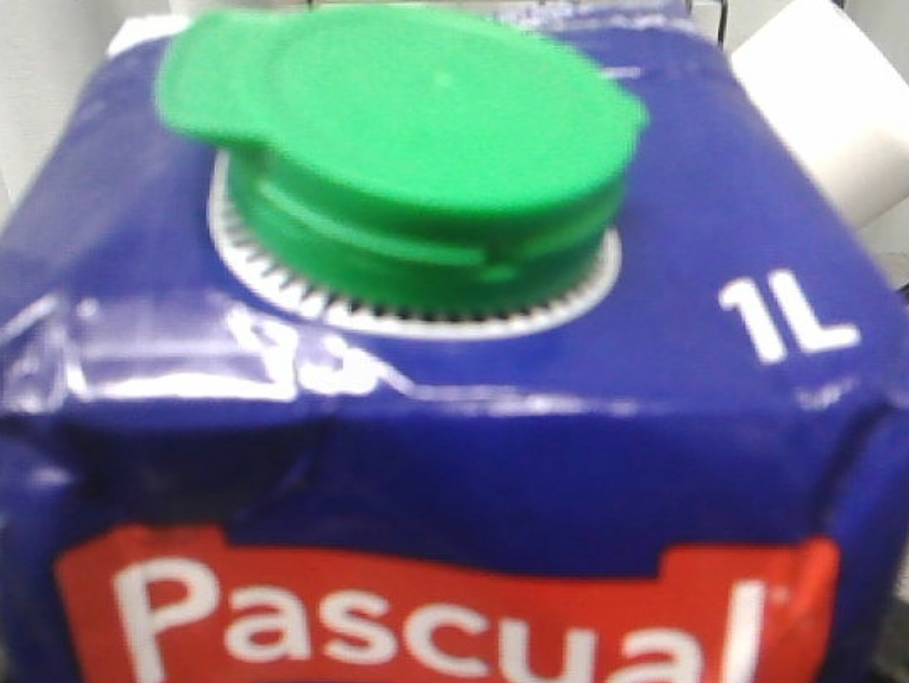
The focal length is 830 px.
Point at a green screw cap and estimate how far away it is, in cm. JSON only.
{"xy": [431, 159], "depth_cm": 5.2}
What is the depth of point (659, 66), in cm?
7.7
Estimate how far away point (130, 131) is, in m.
0.067
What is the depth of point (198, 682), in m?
0.060
